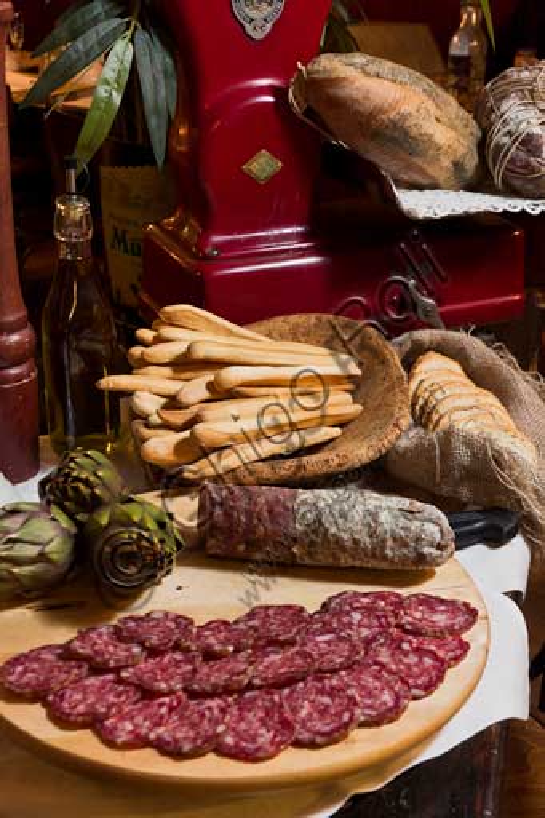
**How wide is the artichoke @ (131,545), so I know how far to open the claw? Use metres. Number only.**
0.07

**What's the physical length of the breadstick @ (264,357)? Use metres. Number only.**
0.18

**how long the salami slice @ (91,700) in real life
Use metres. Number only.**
0.06

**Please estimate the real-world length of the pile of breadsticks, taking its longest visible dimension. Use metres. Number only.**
0.22

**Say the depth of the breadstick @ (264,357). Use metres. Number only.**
1.37

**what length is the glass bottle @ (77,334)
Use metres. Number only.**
0.25

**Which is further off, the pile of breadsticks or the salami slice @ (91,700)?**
pile of breadsticks

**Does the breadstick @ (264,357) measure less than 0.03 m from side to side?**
Yes

